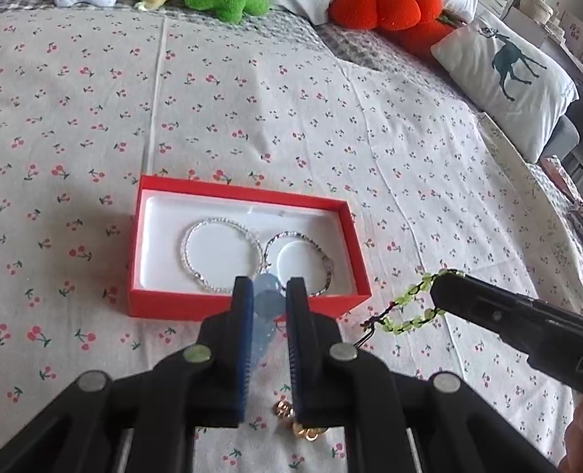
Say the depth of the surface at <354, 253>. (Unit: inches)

11.2 inches

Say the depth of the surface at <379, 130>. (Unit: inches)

19.0 inches

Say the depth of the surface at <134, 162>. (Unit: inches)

11.5 inches

